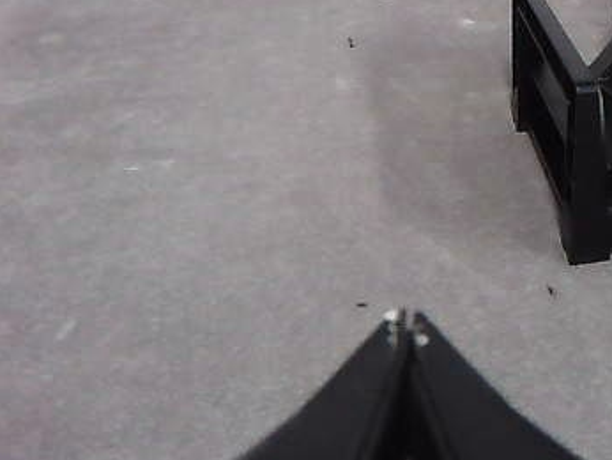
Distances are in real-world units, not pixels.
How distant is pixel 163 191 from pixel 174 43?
0.602ft

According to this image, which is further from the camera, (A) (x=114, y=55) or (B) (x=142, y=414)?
(A) (x=114, y=55)

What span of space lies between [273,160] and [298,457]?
1.081 feet

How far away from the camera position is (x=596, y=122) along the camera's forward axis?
278 mm

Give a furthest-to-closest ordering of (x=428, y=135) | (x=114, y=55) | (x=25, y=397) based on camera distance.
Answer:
(x=114, y=55), (x=428, y=135), (x=25, y=397)

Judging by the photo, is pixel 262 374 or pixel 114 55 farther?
pixel 114 55

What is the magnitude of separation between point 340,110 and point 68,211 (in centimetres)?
14.8

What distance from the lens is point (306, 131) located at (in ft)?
1.408

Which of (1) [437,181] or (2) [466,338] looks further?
(1) [437,181]

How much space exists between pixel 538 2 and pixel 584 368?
0.541ft

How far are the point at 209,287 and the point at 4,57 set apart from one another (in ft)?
1.042

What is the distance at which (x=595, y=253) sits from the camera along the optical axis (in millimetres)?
311

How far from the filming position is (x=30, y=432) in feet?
0.967

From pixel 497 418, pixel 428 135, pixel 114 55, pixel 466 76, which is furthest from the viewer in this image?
pixel 114 55

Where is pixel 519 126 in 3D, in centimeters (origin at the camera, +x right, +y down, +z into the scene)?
(10.8, -5.3, 39.9)

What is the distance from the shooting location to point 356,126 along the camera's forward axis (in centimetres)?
42.7

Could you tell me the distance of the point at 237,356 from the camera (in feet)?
1.003

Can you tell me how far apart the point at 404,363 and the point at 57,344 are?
24.5 cm

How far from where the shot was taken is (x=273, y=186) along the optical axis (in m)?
0.391

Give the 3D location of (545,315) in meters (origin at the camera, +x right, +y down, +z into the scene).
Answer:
(0.089, 0.032, 0.293)

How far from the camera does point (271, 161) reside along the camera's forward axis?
41.0cm

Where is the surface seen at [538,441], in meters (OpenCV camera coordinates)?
(0.025, 0.023, 0.087)

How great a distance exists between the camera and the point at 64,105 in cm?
49.8
